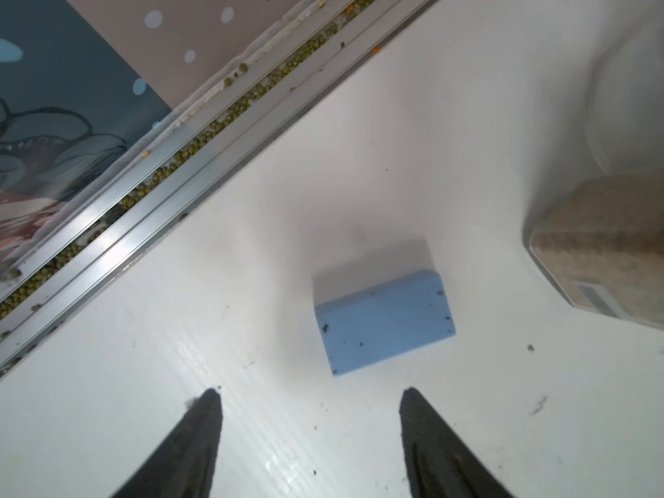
depth of the point at <289, 262>
[A] 0.068 m
[B] 0.139 m
B
please estimate depth for the point at <186, 399>
[A] 0.135 m
[B] 0.084 m
A
How far is it from the point at <406, 74> over to the point at <411, 219>?
[A] 0.031 m
[B] 0.067 m
[C] 0.015 m
B
between the point at <406, 74> and the point at <41, 58> which is further from camera
[A] the point at <41, 58>
[B] the point at <406, 74>
B
how far away is the point at <411, 219> from the camera in this shot
[A] 0.145 m
[B] 0.236 m
A
